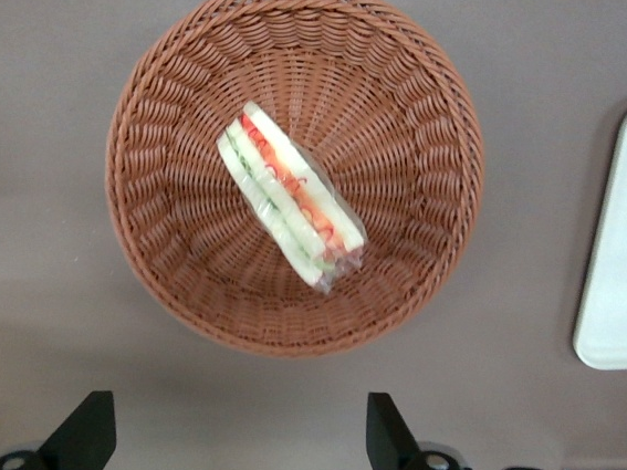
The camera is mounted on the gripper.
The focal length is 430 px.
To get the basket near <157, 135> out of the picture by the shortest sideways route, do I slide it right or left?
Left
For the basket near <157, 135> to come early in a sideways sweep across the picture, which side should the sweep start on, left or right?
Left
